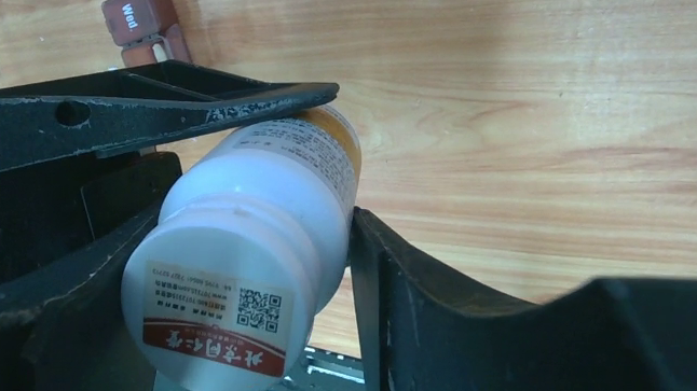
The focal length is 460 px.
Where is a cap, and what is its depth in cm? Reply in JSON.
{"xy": [222, 317], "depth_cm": 8.9}
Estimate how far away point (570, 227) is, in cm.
23.4
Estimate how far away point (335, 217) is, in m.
0.108
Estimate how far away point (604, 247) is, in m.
0.230
